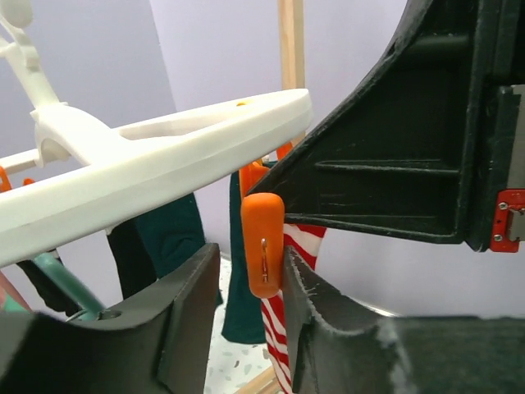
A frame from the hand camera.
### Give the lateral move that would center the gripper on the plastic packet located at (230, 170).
Not in view

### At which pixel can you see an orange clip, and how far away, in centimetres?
(262, 245), 12.8 centimeters

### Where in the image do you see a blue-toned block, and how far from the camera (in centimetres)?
Not in this picture

